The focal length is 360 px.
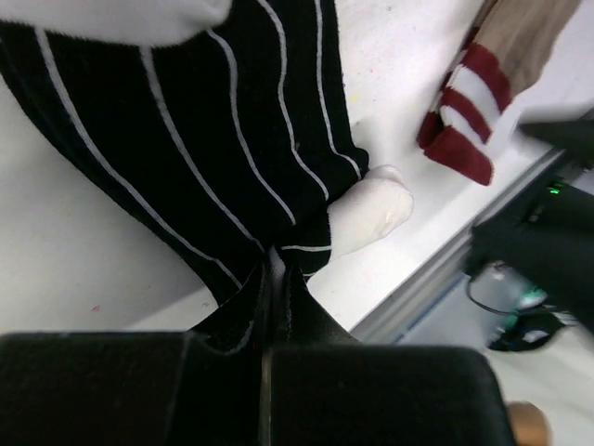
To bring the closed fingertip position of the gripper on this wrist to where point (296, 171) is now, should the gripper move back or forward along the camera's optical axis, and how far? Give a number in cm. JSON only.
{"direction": "back", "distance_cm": 1.9}

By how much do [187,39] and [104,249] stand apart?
0.066 metres

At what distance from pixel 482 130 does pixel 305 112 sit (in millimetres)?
133

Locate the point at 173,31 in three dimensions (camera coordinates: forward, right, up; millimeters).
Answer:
(84, -29, 45)

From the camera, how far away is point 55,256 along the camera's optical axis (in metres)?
0.102

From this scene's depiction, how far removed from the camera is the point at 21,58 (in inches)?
2.83

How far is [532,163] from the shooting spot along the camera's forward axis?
12.74 inches

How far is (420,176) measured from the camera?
208mm

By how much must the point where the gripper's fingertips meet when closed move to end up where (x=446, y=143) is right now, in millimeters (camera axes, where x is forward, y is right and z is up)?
(25, 79, 57)

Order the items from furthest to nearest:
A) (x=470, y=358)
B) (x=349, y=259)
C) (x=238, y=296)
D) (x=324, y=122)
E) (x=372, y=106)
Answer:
1. (x=349, y=259)
2. (x=372, y=106)
3. (x=324, y=122)
4. (x=238, y=296)
5. (x=470, y=358)

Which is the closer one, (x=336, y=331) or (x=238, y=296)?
(x=336, y=331)

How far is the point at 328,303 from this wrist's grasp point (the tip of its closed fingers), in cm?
8.1

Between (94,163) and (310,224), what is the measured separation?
76 mm

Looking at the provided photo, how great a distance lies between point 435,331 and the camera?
0.396m

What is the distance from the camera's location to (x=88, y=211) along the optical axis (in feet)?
0.333

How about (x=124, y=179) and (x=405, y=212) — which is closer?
(x=124, y=179)

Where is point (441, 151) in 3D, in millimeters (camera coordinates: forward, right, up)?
(176, 71, 36)

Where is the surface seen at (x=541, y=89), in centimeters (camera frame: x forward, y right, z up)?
(25.0, 17.2, 9.5)

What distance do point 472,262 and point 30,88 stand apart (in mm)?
357

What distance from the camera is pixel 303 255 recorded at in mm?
139

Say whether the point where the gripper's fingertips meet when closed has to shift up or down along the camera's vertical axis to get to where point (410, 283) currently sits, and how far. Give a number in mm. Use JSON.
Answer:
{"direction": "down", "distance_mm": 28}

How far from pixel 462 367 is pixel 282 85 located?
3.87 inches

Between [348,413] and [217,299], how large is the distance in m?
0.123

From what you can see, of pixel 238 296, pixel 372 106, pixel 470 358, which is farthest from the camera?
pixel 372 106

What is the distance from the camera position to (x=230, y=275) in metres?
0.137

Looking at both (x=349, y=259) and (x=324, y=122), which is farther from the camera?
(x=349, y=259)

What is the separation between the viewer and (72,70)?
77 mm
